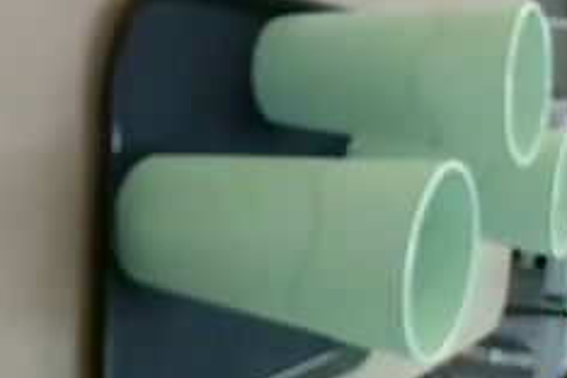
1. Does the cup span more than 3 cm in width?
Yes
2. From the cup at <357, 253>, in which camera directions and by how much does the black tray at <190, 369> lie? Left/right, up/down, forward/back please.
7.3 cm left / 6.7 cm down / 14.5 cm forward
